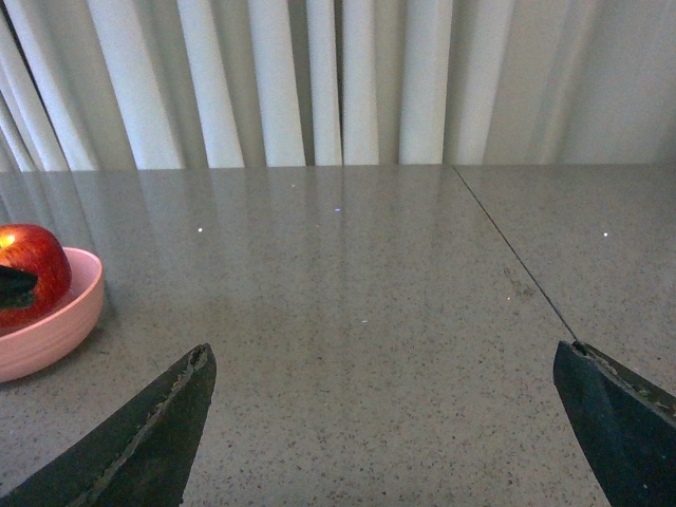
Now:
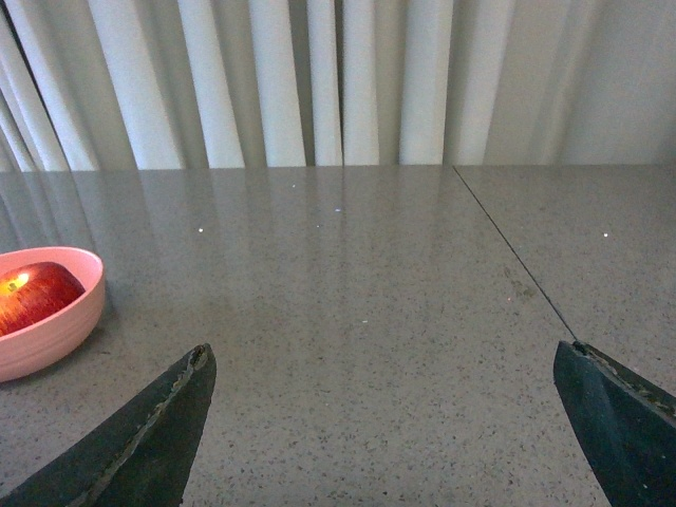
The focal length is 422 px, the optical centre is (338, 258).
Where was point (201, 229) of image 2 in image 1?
[200, 229]
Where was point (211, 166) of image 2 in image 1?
[211, 166]
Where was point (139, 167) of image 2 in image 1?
[139, 167]
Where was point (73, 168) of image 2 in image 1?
[72, 168]
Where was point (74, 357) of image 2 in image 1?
[73, 357]
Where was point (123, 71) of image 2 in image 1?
[122, 71]
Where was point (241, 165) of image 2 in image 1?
[241, 164]
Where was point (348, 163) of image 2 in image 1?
[347, 162]
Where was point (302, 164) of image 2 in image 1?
[302, 163]
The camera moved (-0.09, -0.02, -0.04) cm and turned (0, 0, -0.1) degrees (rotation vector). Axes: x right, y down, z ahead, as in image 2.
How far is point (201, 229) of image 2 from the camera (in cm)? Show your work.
In image 1: (200, 229)
Lens distortion: small
Corrected for the turn = (200, 229) rotated by (0, 0, 0.1) degrees = (200, 229)
Parallax in x = 200 − 201 = -1 px, too small to triangulate
Estimated depth ≈ 52.1 cm
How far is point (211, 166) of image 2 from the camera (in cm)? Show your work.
In image 1: (211, 166)
Lens distortion: small
Corrected for the turn = (211, 166) rotated by (0, 0, 0.1) degrees = (211, 166)
Parallax in x = 211 − 211 = 0 px, too small to triangulate
Estimated depth ≈ 73.5 cm
